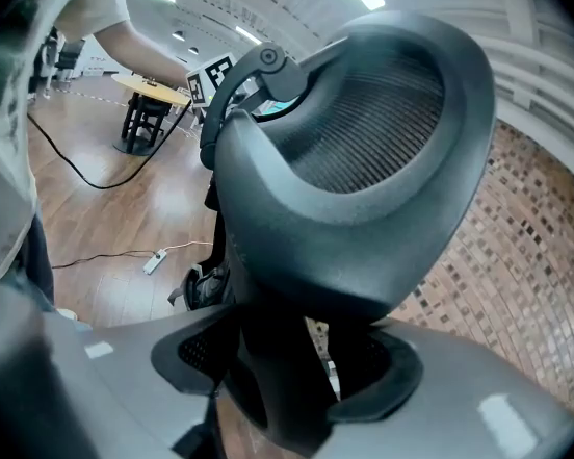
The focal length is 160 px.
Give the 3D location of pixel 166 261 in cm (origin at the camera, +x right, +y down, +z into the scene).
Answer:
(-86.9, 23.7, 96.3)

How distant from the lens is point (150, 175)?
4.311 ft

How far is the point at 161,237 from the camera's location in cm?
104.6

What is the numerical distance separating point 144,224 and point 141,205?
8.45 inches

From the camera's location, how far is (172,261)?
0.996 meters

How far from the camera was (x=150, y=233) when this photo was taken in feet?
3.250

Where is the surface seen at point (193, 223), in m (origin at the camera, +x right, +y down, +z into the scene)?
(-0.890, -0.058, 1.370)

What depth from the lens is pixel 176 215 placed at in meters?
1.272

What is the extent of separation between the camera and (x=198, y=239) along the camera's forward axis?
50.69 inches

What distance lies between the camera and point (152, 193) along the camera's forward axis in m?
1.214

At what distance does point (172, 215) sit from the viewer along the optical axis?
4.073 feet

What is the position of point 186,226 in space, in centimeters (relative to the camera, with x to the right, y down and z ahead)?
(-91.7, -2.6, 129.0)

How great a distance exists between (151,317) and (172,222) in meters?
0.813

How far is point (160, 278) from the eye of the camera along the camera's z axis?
2.832 feet
